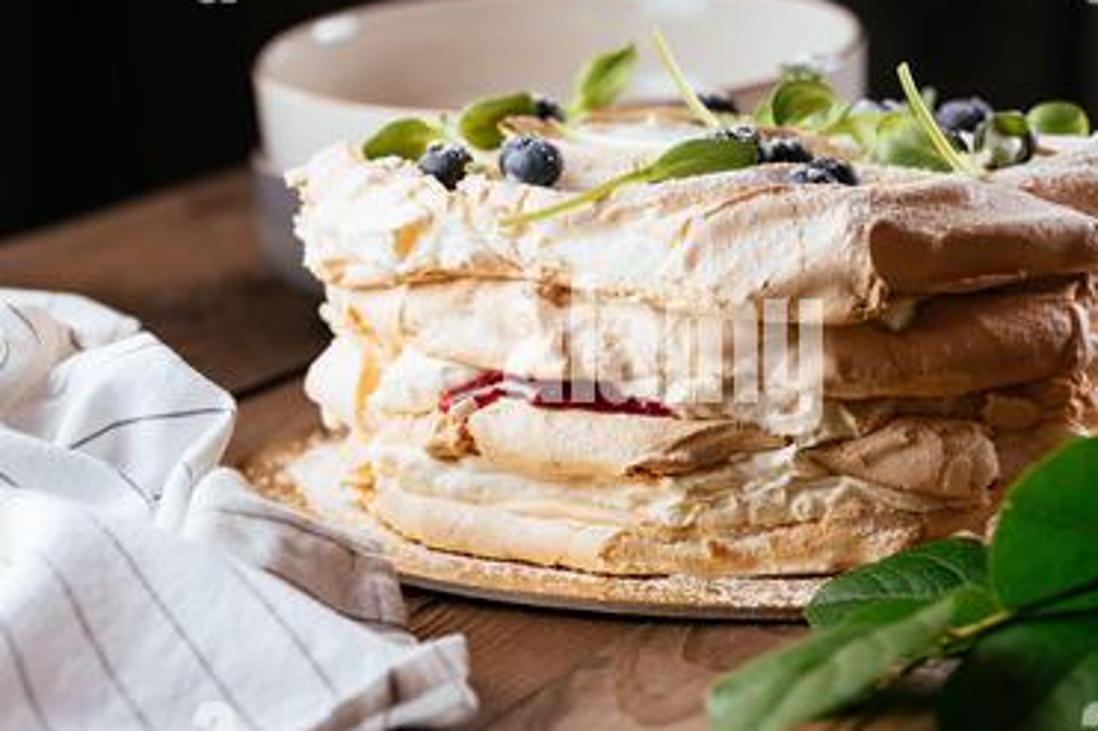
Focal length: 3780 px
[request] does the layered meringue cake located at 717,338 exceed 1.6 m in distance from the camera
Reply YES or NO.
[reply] NO
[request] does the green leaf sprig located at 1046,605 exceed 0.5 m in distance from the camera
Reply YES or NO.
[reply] YES
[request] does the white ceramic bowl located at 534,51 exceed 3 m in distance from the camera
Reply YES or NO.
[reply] NO
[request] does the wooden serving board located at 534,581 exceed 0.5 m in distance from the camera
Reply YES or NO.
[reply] YES
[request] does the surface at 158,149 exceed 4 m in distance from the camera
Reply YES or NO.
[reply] NO
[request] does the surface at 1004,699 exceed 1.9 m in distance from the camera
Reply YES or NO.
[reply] NO
